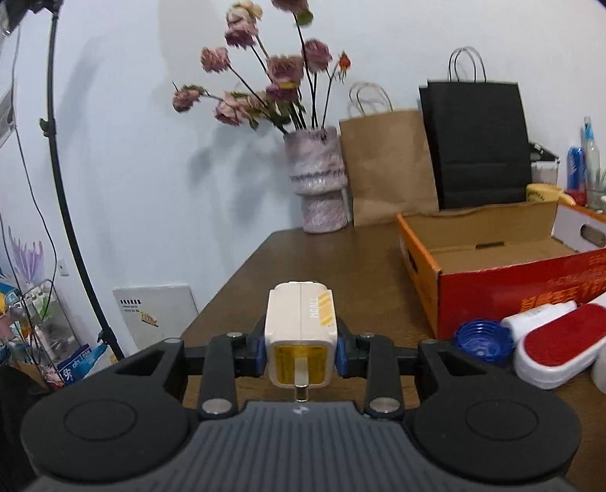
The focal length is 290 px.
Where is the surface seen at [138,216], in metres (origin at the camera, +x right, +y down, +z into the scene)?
(-0.574, -0.107, 0.882)

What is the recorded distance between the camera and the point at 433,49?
0.566 meters

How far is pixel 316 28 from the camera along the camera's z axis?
23.78 inches

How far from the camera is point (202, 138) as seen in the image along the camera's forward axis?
76.2 centimetres

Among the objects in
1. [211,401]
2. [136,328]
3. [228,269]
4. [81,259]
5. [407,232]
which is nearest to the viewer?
[211,401]

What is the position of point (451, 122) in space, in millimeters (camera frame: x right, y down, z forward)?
(332, -279, 540)

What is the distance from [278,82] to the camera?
0.484 meters

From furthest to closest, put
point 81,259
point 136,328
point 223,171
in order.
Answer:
point 136,328, point 223,171, point 81,259

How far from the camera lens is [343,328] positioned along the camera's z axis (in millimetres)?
127

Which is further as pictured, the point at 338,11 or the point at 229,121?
the point at 338,11

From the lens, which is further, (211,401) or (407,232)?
(407,232)

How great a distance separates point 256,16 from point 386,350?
0.650m

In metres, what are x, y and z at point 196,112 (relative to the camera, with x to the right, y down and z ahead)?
(-0.314, -0.396, 0.739)

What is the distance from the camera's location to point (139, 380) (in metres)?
0.062

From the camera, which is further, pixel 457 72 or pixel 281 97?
pixel 457 72

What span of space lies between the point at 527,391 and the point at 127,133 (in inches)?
42.43

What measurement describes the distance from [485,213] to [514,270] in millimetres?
242

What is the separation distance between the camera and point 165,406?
0.053 metres

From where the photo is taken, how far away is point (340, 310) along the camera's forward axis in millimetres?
333

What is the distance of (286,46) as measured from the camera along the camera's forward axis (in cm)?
63.5

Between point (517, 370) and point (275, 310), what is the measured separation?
19.2cm

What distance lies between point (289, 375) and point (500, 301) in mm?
204

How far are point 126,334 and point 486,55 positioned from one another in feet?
5.592
